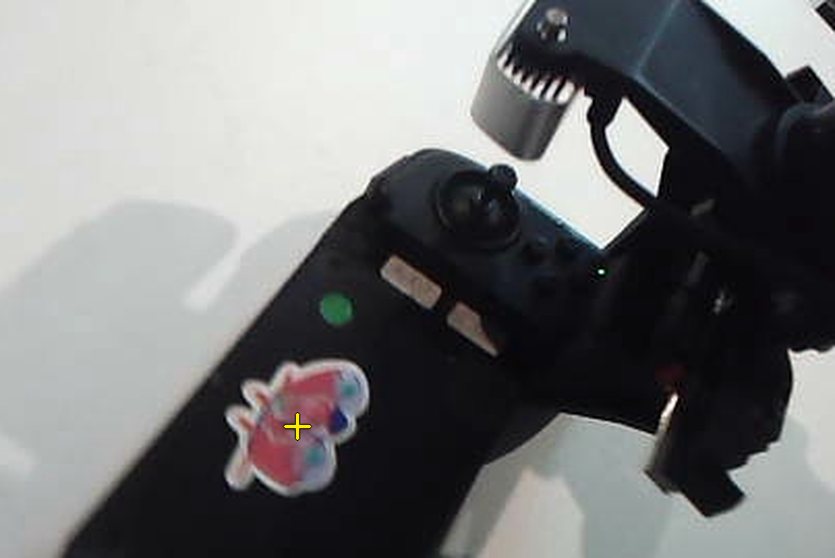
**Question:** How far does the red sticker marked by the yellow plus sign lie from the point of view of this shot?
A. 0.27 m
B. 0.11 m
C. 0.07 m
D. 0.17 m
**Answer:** A. 0.27 m

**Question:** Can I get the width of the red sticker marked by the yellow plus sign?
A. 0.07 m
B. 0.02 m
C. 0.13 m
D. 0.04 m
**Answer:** D. 0.04 m

